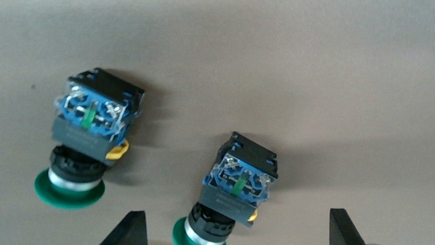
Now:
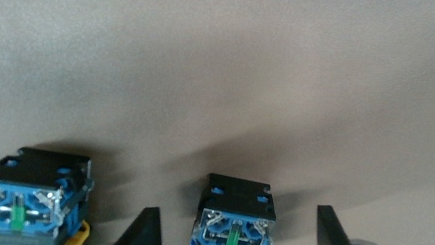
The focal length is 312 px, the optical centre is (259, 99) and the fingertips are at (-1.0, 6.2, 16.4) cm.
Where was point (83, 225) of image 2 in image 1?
[124, 142]
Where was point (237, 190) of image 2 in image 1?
[252, 149]
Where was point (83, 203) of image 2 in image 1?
[129, 125]
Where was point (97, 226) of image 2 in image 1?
[132, 146]
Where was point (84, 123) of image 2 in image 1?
[150, 63]
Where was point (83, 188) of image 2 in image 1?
[135, 113]
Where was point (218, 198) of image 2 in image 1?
[238, 150]
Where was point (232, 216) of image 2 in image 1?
[246, 166]
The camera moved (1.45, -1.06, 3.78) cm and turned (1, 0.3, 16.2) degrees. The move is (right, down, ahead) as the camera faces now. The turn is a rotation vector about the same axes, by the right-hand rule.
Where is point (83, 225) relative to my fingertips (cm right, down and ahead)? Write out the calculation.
Match in image 1: (124, 142)
Lens distortion: small
With the camera's turn undone = (124, 142) rotated by (-1, -0.3, -16.2) degrees = (140, 184)
Parallax in x = 140 − 83 = 57 px
Pixels from centre = 140 − 259 = -119 px
Depth = (focal length × move right − pixels from centre × move ahead) ÷ parallax = (312 × 1.45 − (-119) × 3.78) ÷ 57 = (452.4 − (-449.82)) ÷ 57 = 902.22 ÷ 57 = 15.8 cm
Right of the camera = (x − centre x) × depth ÷ focal length = (83 − 259) × 15.8 ÷ 312 = -8.9 cm
Down from the camera = (y − centre y) × depth ÷ focal length = (225 − 99) × 15.8 ÷ 312 = 6.4 cm
Offset = (right, down, depth) − fingertips = (-8.9, 6.4, 15.8) − (-1.0, 6.2, 16.4) = (-7.9, 0.2, -0.6) cm
Would closing now pinch that exact spot? no
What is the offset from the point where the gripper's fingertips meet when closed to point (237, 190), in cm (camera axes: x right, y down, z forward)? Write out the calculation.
Match in image 1: (252, 149)
Lens distortion: small
With the camera's turn undone = (252, 149) rotated by (-1, -0.3, -16.2) degrees = (265, 155)
Parallax in y = 155 − 190 = -35 px
Pixels from centre = 155 − 99 = 56 px
Depth = (focal length × move down − pixels from centre × move ahead) ÷ parallax = (312 × (-1.06) − 56 × 3.78) ÷ (-35) = (-330.72 − 211.68) ÷ (-35) = -542.4 ÷ (-35) = 15.5 cm
Right of the camera = (x − centre x) × depth ÷ focal length = (237 − 259) × 15.5 ÷ 312 = -1.1 cm
Down from the camera = (y − centre y) × depth ÷ focal length = (190 − 99) × 15.5 ÷ 312 = 4.5 cm
Offset = (right, down, depth) − fingertips = (-1.1, 4.5, 15.5) − (-1.0, 6.2, 16.4) = (-0.1, -1.7, -0.9) cm
Would closing now pinch that exact spot? maybe
